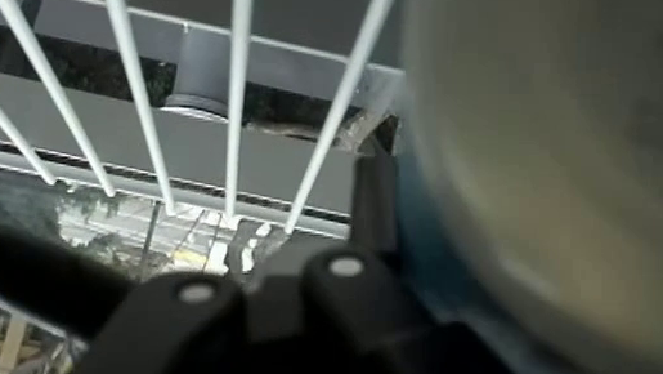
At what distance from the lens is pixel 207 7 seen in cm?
19.4

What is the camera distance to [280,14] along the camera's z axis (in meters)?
0.192

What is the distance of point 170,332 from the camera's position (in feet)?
0.366

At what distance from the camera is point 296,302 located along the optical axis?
0.124 m

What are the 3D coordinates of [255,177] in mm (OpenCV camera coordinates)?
(-27, -4, 344)

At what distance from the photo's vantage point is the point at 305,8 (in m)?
0.190

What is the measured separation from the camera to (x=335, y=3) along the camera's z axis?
189 millimetres

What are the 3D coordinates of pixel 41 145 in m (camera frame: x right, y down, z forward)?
(-0.102, -0.015, 0.340)

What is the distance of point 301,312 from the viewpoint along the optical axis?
0.122 m

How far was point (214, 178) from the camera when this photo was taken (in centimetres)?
34.9

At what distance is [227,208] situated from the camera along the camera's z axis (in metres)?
0.377
